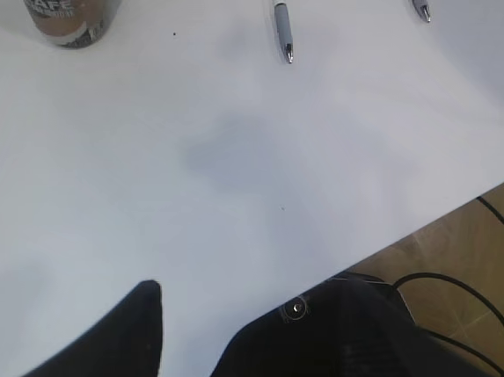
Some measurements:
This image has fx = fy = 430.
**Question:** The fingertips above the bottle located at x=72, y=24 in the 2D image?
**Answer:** No.

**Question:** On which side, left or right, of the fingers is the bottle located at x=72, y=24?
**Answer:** For alignment with the bottle located at x=72, y=24, the direction of travel is left.

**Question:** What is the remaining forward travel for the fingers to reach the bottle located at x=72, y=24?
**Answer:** The approach-axis offset between the TCP and the bottle located at x=72, y=24 is 25 cm.

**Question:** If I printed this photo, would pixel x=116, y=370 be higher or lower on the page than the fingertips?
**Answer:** In the photo, pixel x=116, y=370 appears lower than the fingertips.

